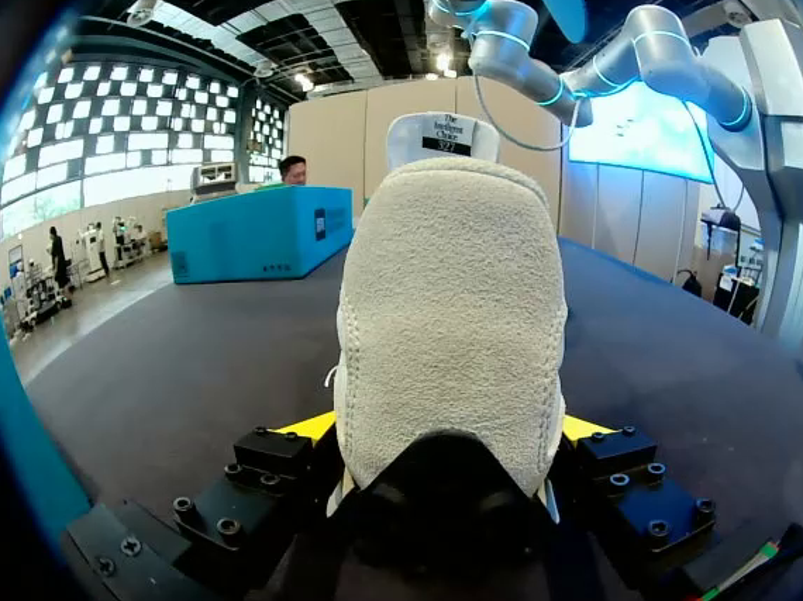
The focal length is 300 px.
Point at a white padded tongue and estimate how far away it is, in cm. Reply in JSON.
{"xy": [451, 315], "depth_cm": 7.5}
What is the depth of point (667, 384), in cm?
17.2
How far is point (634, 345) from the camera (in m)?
0.233
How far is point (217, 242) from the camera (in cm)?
37.4
